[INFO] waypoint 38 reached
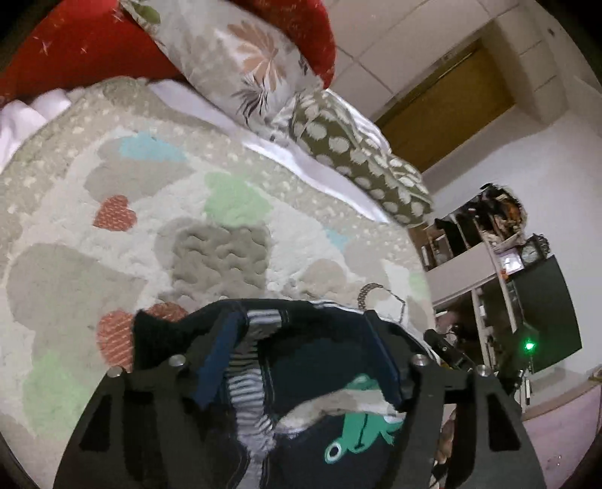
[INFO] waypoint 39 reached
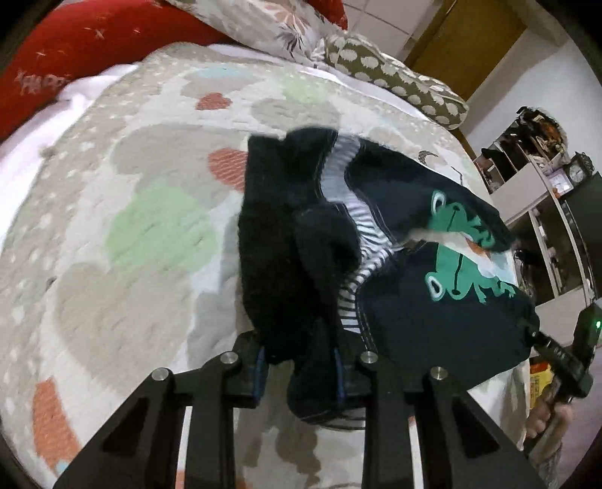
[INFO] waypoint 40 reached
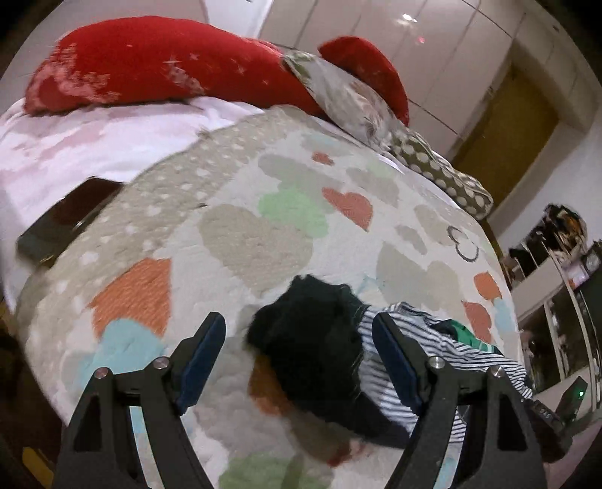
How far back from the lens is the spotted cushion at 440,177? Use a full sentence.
As far as I can tell, the spotted cushion at 440,177 is 0.61 m from the camera.
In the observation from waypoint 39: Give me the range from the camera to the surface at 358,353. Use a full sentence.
The scene depth at the surface at 358,353 is 0.08 m.
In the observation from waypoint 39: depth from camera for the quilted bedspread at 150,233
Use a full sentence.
The distance from the camera to the quilted bedspread at 150,233 is 0.15 m.
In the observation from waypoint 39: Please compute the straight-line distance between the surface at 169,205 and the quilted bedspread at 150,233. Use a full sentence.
The distance of the surface at 169,205 from the quilted bedspread at 150,233 is about 0.03 m.
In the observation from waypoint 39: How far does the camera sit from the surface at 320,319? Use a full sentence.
The distance from the camera to the surface at 320,319 comes out to 0.11 m.
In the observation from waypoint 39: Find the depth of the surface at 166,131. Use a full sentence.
The z-distance from the camera to the surface at 166,131 is 0.20 m.
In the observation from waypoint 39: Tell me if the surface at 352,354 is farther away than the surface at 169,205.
no
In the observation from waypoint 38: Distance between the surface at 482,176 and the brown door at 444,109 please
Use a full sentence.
The estimated distance from the brown door at 444,109 to the surface at 482,176 is 0.86 m.
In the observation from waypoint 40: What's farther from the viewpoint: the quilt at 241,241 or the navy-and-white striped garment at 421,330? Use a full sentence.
Seen from the camera, of the quilt at 241,241 and the navy-and-white striped garment at 421,330 the further one is the quilt.
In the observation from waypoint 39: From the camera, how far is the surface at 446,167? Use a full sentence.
The scene depth at the surface at 446,167 is 0.34 m.
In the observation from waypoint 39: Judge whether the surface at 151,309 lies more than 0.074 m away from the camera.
yes
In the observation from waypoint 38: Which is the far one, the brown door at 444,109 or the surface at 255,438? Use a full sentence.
Of the brown door at 444,109 and the surface at 255,438, the more remote from the camera is the brown door at 444,109.
